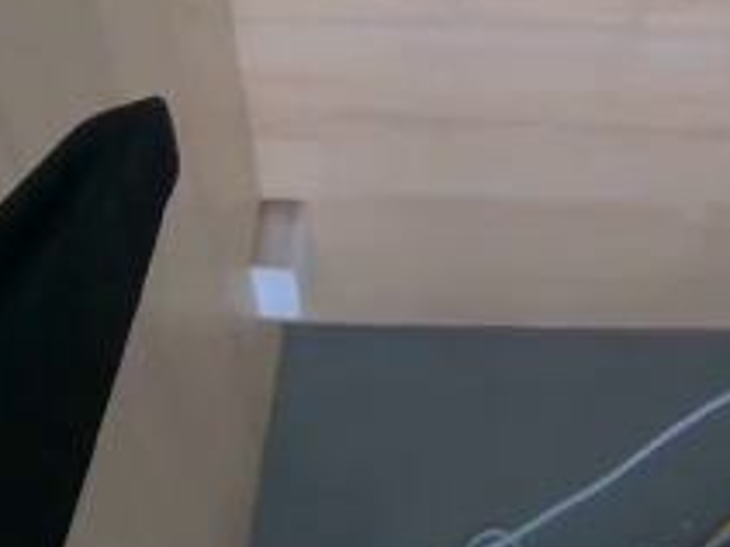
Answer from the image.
Between the point at column 198, row 344 and the point at column 600, row 233, the one lying at greater depth is the point at column 600, row 233.
From the camera's viewpoint, the farther of the point at column 627, row 136 and the point at column 160, row 448 is the point at column 627, row 136.
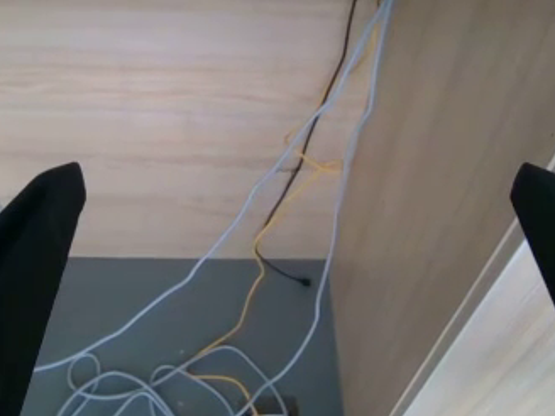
Between the point at column 251, row 27 and the point at column 425, row 205, the one lying at greater depth is the point at column 251, row 27.
From the camera's viewpoint, the farther of the point at column 410, row 317 and the point at column 163, row 284 is the point at column 163, row 284.
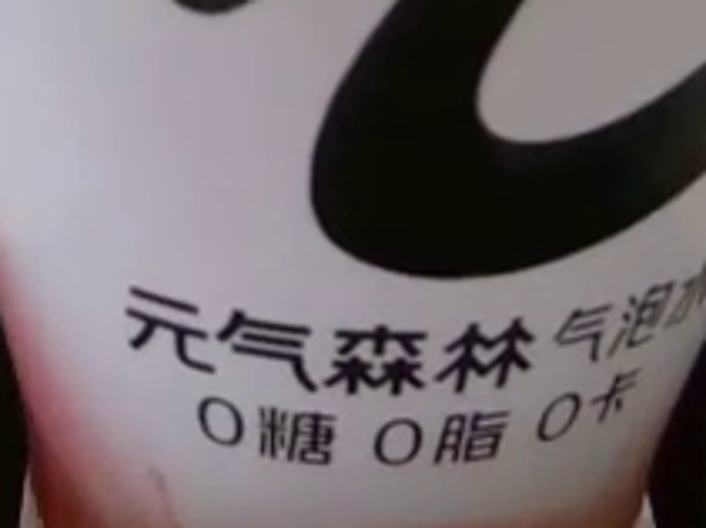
Between the point at column 135, row 101 and the point at column 192, row 522, the one lying at greater depth is the point at column 192, row 522.
